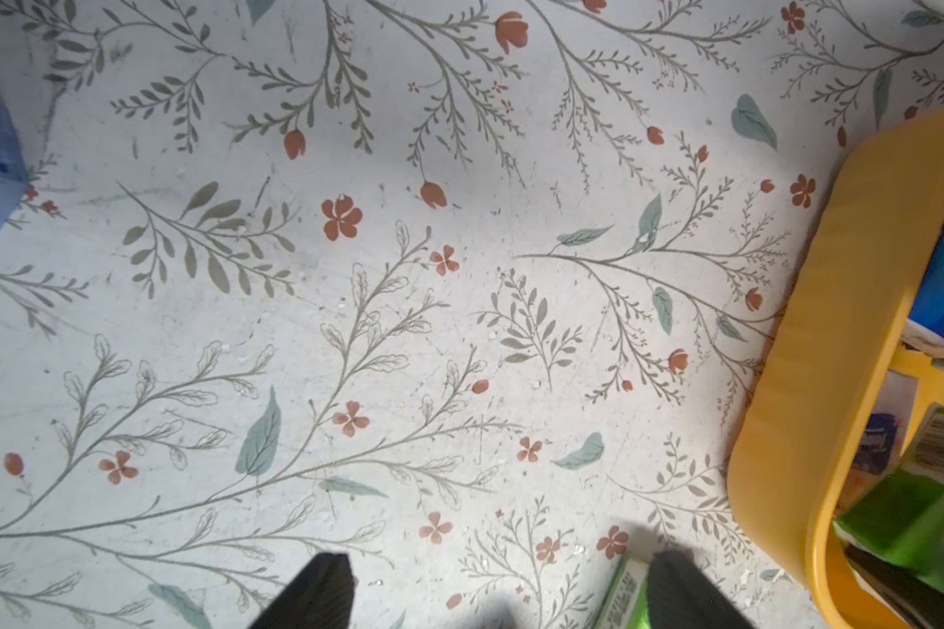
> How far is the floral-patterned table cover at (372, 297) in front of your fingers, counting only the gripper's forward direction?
11.1 centimeters
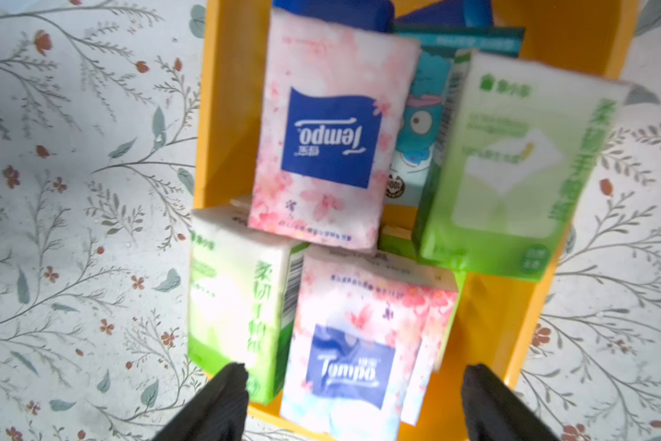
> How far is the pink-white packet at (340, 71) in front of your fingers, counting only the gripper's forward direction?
4.7 centimeters
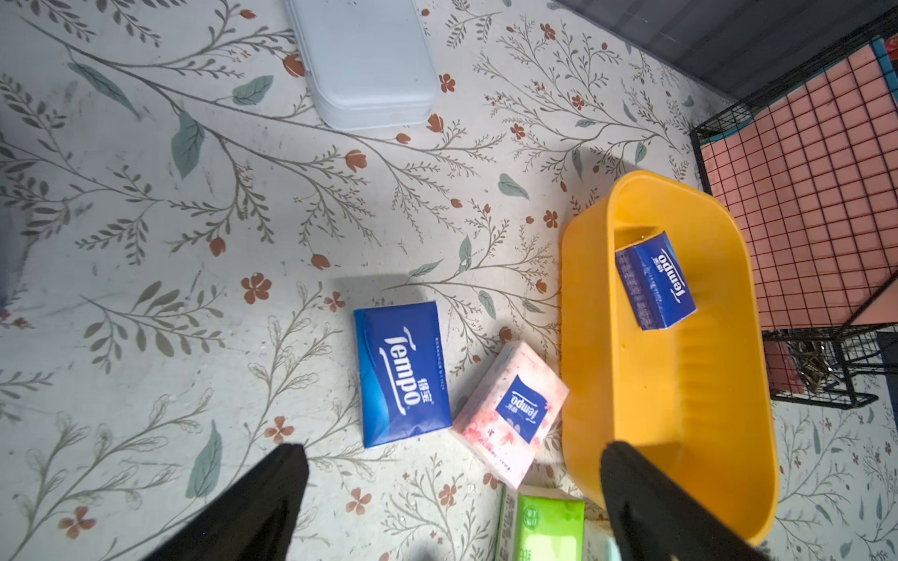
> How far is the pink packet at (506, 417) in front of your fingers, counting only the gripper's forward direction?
8.2 centimeters
